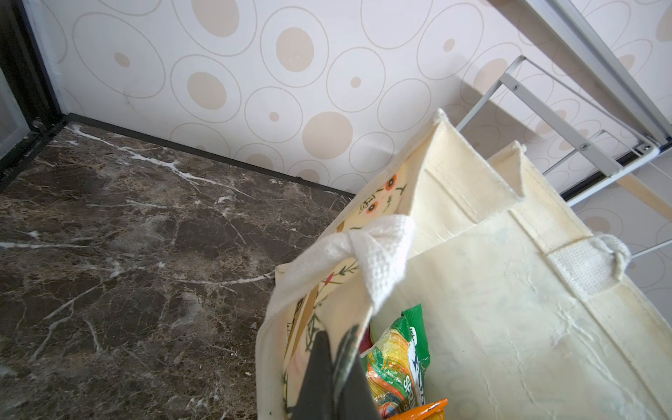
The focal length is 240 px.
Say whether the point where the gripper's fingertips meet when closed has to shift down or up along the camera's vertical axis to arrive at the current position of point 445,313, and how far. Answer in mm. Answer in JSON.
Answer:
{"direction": "down", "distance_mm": 56}

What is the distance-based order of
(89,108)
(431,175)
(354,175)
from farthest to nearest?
1. (354,175)
2. (89,108)
3. (431,175)

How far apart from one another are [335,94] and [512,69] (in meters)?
0.27

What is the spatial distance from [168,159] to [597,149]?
1.863ft

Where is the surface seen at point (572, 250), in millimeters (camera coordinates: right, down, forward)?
(183, 28, 179)

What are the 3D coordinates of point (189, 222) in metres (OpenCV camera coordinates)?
(-0.212, 0.017, 0.346)

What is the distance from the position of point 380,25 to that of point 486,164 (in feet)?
1.04

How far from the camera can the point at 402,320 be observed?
24.6 centimetres

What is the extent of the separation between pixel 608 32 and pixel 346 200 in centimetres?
52.5

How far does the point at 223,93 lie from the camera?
15.51 inches

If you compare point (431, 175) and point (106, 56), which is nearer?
point (431, 175)

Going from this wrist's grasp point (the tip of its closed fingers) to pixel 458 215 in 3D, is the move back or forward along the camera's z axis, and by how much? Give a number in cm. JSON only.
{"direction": "forward", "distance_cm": 6.2}

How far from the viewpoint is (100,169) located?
0.33 m

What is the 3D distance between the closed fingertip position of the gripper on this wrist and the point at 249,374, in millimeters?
243

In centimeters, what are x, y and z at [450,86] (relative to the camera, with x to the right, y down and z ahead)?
(21.9, -21.7, 43.8)

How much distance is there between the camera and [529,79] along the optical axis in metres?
0.44

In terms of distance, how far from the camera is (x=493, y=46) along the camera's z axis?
0.39 metres

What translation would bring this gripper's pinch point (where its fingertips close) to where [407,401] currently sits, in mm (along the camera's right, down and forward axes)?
(68, 110, 116)

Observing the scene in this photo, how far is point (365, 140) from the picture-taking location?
0.51 meters

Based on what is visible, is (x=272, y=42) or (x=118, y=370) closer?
(x=118, y=370)

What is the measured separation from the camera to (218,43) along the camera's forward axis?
342 mm

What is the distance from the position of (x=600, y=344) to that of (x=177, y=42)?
55.8 cm

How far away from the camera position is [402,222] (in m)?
0.09

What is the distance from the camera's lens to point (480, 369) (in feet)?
0.79

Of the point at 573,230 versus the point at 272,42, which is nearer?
the point at 573,230

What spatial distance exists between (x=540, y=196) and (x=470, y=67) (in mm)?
339

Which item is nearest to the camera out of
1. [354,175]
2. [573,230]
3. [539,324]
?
[573,230]
